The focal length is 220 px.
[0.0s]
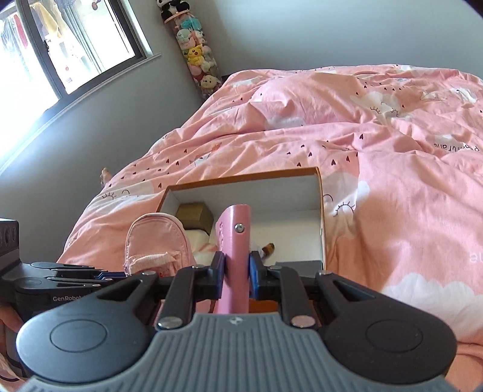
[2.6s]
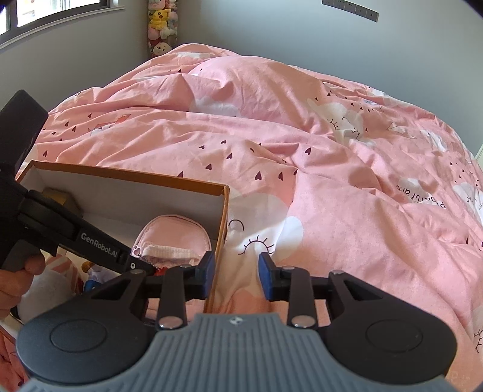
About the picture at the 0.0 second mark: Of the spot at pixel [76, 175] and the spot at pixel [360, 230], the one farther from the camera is the spot at pixel [76, 175].
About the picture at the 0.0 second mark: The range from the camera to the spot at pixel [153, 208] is 52.1 cm.
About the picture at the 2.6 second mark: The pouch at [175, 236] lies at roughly 24.2 cm from the camera.
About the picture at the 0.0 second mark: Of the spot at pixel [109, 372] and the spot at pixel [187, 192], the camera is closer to the spot at pixel [109, 372].
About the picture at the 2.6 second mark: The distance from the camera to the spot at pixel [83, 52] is 99.8 cm.
